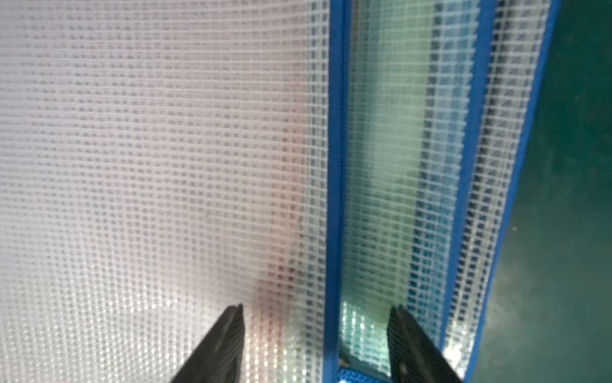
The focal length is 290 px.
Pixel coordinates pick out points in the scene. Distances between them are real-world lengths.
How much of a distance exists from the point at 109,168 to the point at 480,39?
4.83 inches

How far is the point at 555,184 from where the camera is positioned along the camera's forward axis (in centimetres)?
9.0

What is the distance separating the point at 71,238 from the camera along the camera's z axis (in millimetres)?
114

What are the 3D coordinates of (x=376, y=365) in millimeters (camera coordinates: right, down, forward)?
(25, 57, 108)

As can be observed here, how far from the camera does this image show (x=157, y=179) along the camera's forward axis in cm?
10.2

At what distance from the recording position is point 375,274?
0.326 ft

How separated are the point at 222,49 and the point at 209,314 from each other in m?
0.09

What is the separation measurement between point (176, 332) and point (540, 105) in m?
0.15

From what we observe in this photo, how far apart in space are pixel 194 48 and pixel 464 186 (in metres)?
0.09

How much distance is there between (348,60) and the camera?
3.32 inches

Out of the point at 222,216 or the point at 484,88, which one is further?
the point at 222,216

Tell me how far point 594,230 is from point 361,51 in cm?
9.4

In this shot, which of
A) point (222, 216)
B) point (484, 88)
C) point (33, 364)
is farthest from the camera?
point (33, 364)

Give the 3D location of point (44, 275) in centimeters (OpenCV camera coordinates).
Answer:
(-10.1, 3.0, 12.1)

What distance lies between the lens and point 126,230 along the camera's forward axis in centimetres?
11.0

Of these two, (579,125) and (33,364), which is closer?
(579,125)

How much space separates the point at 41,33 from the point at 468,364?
0.577 ft

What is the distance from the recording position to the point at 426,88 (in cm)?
8.4

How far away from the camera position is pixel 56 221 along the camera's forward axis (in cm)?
11.2

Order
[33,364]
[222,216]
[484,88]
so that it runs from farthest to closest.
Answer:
[33,364]
[222,216]
[484,88]

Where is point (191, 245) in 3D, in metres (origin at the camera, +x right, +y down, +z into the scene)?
(-0.040, 0.017, 0.108)

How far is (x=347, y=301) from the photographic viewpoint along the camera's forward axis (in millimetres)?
104
